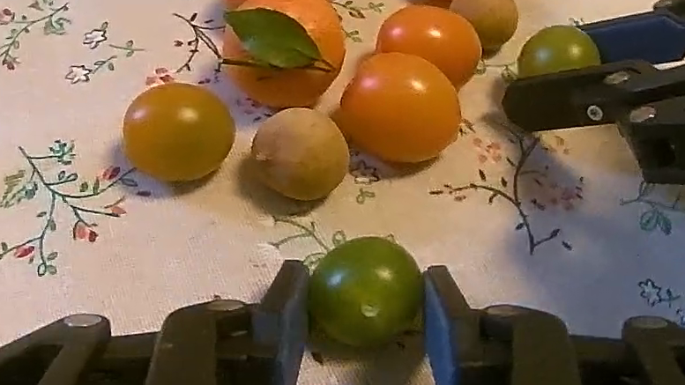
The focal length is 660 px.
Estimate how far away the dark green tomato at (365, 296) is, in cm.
15.5
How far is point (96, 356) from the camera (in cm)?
8.7
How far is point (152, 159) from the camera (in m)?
0.174
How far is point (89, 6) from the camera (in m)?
0.231
